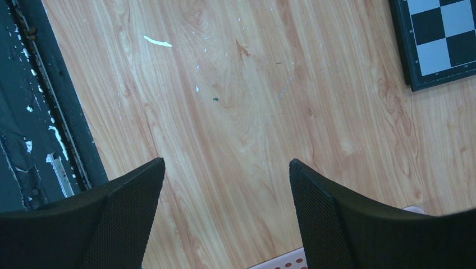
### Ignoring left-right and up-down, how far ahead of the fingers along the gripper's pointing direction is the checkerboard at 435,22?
Roughly 0.195 m ahead of the tips.

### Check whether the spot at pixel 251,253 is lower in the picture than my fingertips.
Yep.

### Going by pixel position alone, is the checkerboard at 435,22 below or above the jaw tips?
In the image, the checkerboard at 435,22 is above the jaw tips.

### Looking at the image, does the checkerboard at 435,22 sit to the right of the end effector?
Yep.

